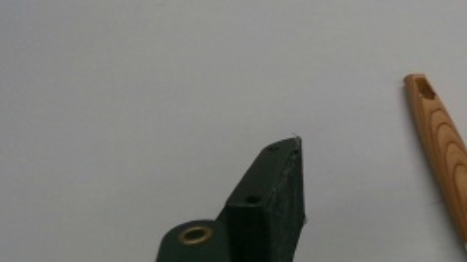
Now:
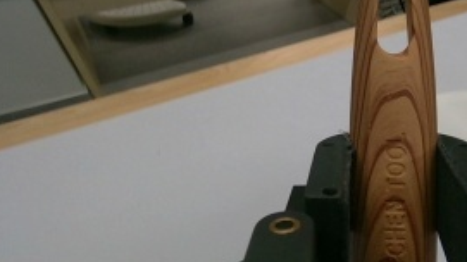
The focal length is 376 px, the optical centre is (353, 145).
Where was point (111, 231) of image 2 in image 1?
[219, 17]
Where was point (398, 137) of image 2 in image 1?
moved
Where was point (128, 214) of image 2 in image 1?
[236, 6]
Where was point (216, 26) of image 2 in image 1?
out of view
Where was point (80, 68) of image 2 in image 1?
out of view
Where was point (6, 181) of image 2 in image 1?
out of view
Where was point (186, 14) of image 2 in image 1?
out of view
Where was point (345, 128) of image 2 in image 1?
out of view
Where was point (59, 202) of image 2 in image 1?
out of view
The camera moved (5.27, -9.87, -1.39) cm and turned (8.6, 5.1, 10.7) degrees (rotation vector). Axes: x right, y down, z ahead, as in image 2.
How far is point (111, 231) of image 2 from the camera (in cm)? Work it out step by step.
Same point in image 1: (219, 17)
Lens distortion: small
With the camera's turn undone = (219, 17) rotated by (-8.6, -5.1, -10.7) degrees = (169, 103)
Shift in y = 103 - 231 = -128 px
Pixels from centre = 103 - 145 = -42 px
Depth = (focal length × move down - pixels from centre × move ahead) / shift = (376 × (-9.87) - (-42) × (-1.39)) / (-128) = (-3711.12 - 58.38) / (-128) = -3769.5 / (-128) = 29.4 cm
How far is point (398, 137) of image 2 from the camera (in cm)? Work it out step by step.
Same point in image 1: it moved, so can't triangulate
Estimated depth ≈ 9.4 cm
